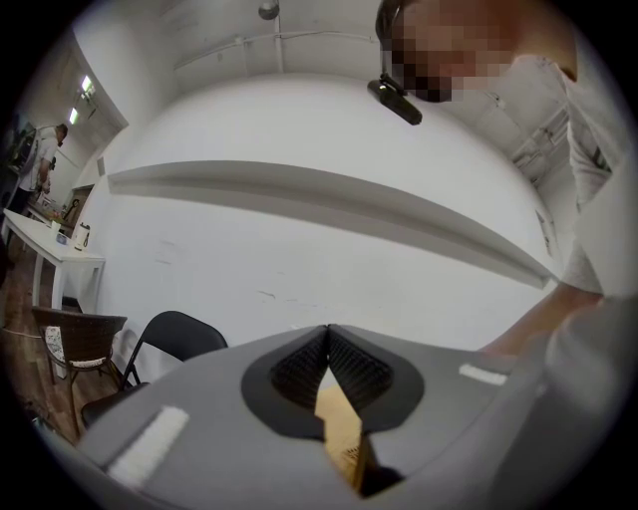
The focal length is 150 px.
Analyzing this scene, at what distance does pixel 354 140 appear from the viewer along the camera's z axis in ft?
2.016

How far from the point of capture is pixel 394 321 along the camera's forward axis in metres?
0.556

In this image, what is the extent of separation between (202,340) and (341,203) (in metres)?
0.825

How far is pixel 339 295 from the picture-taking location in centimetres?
57.5

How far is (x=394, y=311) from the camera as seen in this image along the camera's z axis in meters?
0.567

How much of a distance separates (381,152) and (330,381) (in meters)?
1.002

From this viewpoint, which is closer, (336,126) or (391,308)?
(391,308)

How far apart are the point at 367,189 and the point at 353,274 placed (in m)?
0.357

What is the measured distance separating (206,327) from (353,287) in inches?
24.14

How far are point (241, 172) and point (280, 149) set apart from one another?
216 mm

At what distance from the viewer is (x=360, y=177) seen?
541 mm

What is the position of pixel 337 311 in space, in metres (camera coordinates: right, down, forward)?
(0.058, 0.222, 0.558)

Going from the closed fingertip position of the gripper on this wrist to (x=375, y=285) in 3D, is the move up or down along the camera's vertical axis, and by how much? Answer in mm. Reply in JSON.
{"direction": "down", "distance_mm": 76}

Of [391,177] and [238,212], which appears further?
[238,212]

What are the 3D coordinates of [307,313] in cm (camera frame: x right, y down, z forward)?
(-5.7, 22.7, 55.0)

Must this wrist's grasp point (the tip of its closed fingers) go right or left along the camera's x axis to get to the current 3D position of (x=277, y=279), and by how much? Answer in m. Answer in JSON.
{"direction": "left", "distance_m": 0.186}

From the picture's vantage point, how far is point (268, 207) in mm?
661

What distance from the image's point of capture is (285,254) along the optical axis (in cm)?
60.7

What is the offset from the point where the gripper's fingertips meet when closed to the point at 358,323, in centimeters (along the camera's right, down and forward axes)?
(13.3, 21.7, 43.8)

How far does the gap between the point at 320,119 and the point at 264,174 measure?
1.522 ft

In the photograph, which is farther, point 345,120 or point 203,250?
point 345,120

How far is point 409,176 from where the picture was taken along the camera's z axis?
0.570 metres

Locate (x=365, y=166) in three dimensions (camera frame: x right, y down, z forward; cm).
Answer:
(17.9, -36.6, 56.3)

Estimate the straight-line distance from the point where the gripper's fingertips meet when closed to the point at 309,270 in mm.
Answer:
489

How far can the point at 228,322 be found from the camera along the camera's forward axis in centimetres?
51.4
